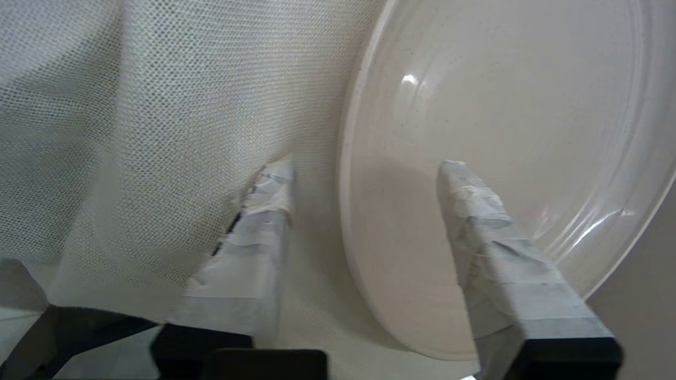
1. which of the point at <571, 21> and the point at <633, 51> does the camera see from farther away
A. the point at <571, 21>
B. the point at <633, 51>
B
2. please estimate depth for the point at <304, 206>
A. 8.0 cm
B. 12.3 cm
B
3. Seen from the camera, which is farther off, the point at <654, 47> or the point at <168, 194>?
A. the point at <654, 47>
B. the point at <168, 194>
A
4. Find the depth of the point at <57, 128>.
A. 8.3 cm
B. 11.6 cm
A
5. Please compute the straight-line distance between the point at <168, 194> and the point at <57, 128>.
2.8 cm
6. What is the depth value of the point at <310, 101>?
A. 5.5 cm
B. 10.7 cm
B
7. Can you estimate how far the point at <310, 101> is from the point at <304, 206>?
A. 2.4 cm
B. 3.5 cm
B
